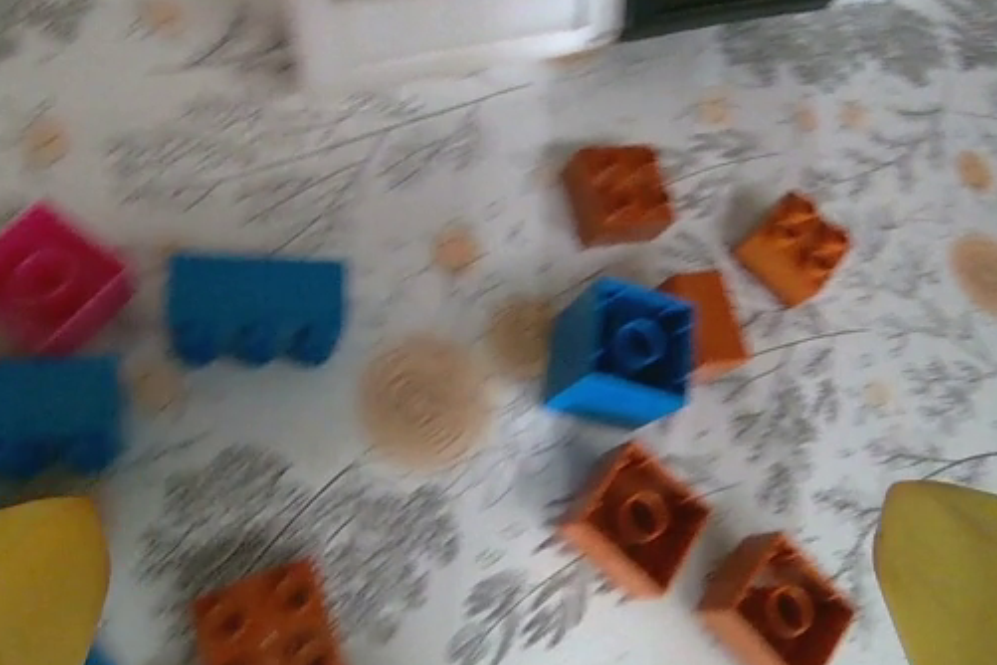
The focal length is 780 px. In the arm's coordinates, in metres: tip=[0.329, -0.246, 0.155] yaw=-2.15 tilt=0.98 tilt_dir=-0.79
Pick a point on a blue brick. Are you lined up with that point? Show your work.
Blue brick: at (14, 419)
Going straight down, the gripper lands at: (339, 604)
Error right in the picture: about -0.082 m
Error up in the picture: about 0.036 m
Picture right, in the arm's axes = (cos(yaw), sin(yaw)) = (cos(-2.15), sin(-2.15)) = (-0.547, -0.837)
Picture up, in the arm's axes = (-sin(yaw), cos(yaw)) = (0.837, -0.547)
Move = error right * picture right + error up * picture up = -0.082 * (-0.547, -0.837) + 0.036 * (0.837, -0.547) = (0.075, 0.049) m
Goal = tip + move = (0.329, -0.246) + (0.075, 0.049) = (0.404, -0.197) m
Distance to move = sqrt(0.075^2 + 0.049^2) = 0.090 m
Lined up (within 0.02 m)? 0.090 >= 0.02, so no
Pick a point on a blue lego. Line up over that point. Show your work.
Blue lego: at (619, 363)
Going straight down, the gripper lands at: (339, 604)
Error right in the picture: about 0.072 m
Error up in the picture: about 0.063 m
Picture right, in the arm's axes = (cos(yaw), sin(yaw)) = (cos(-2.15), sin(-2.15)) = (-0.547, -0.837)
Picture up, in the arm's axes = (-sin(yaw), cos(yaw)) = (0.837, -0.547)
Move = error right * picture right + error up * picture up = 0.072 * (-0.547, -0.837) + 0.063 * (0.837, -0.547) = (0.013, -0.095) m
Goal = tip + move = (0.329, -0.246) + (0.013, -0.095) = (0.342, -0.341) m
Distance to move = sqrt(0.013^2 + (-0.095)^2) = 0.096 m
Lined up before the move (within 0.02 m)? 0.096 >= 0.02, so no
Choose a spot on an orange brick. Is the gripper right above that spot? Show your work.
Orange brick: at (271, 654)
Going straight down, the gripper lands at: (339, 604)
Error right in the picture: about -0.017 m
Error up in the picture: about -0.012 m
Picture right, in the arm's axes = (cos(yaw), sin(yaw)) = (cos(-2.15), sin(-2.15)) = (-0.547, -0.837)
Picture up, in the arm's axes = (-sin(yaw), cos(yaw)) = (0.837, -0.547)
Move = error right * picture right + error up * picture up = -0.017 * (-0.547, -0.837) + (-0.012) * (0.837, -0.547) = (-0.001, 0.021) m
Goal = tip + move = (0.329, -0.246) + (-0.001, 0.021) = (0.328, -0.225) m
Distance to move = sqrt((-0.001)^2 + 0.021^2) = 0.021 m
Lined up (within 0.02 m)? 0.021 >= 0.02, so no
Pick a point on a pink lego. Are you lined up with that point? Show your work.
Pink lego: at (40, 279)
Going straight down, the gripper lands at: (339, 604)
Error right in the picture: about -0.088 m
Error up in the picture: about 0.075 m
Picture right, in the arm's axes = (cos(yaw), sin(yaw)) = (cos(-2.15), sin(-2.15)) = (-0.547, -0.837)
Picture up, in the arm's axes = (-sin(yaw), cos(yaw)) = (0.837, -0.547)
Move = error right * picture right + error up * picture up = -0.088 * (-0.547, -0.837) + 0.075 * (0.837, -0.547) = (0.111, 0.033) m
Goal = tip + move = (0.329, -0.246) + (0.111, 0.033) = (0.440, -0.213) m
Distance to move = sqrt(0.111^2 + 0.033^2) = 0.116 m
Lined up (within 0.02 m)? 0.116 >= 0.02, so no
